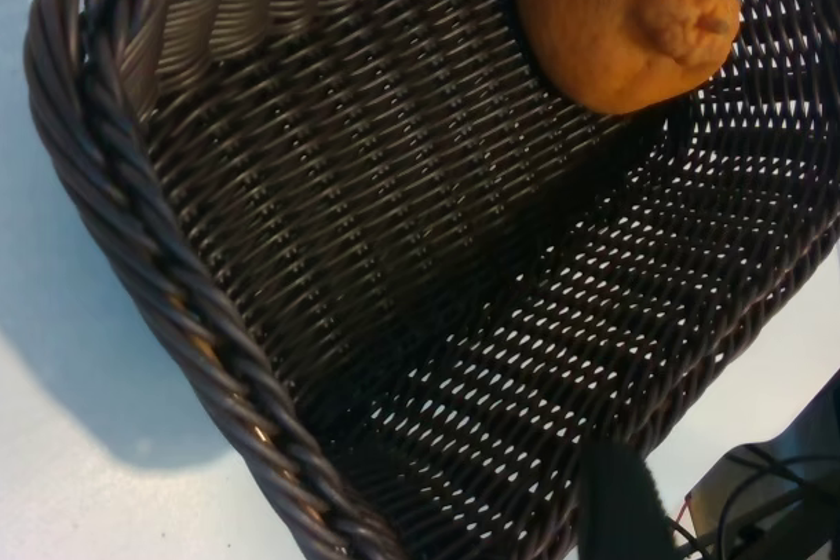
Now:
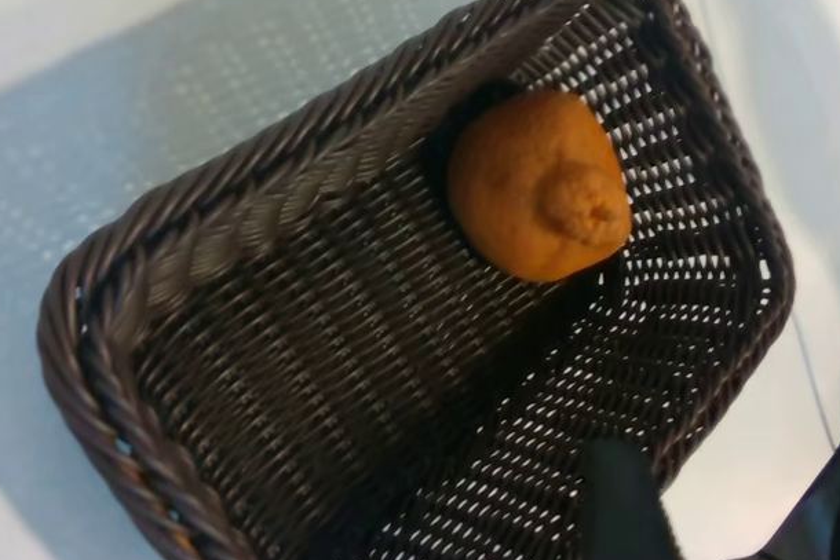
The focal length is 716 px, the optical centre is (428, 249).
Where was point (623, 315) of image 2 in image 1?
[687, 166]
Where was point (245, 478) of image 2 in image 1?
[260, 302]
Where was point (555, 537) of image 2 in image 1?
[613, 395]
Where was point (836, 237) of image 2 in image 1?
out of view
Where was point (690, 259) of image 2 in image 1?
[777, 104]
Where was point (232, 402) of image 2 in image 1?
[250, 211]
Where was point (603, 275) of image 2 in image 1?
[668, 121]
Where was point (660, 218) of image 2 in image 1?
[750, 52]
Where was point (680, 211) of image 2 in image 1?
[777, 45]
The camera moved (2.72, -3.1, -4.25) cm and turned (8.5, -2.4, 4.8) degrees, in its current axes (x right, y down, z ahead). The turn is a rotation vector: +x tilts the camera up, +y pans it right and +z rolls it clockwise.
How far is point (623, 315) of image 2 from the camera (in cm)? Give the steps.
Match in image 1: (687, 166)
Lens distortion: small
With the camera's turn undone = (687, 166) rotated by (-8.5, 2.4, -4.8) degrees = (716, 249)
Shift in x = 716 − 623 = 93 px
Pixels from centre = 716 − 428 = 288 px
Depth = (focal length × move right − pixels from centre × move ahead) / shift = (716 × 2.72 − 288 × (-4.25)) / 93 = (1947.52 − (-1224)) / 93 = 3171.52 / 93 = 34.1 cm
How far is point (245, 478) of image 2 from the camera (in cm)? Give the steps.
Match in image 1: (260, 302)
Lens distortion: small
With the camera's turn undone = (260, 302) rotated by (-8.5, 2.4, -4.8) degrees = (297, 423)
Shift in y = 423 − 478 = -55 px
Pixels from centre = 423 − 249 = 174 px
Depth = (focal length × move down − pixels from centre × move ahead) / shift = (716 × (-3.1) − 174 × (-4.25)) / (-55) = (-2219.6 − (-739.5)) / (-55) = -1480.1 / (-55) = 26.9 cm
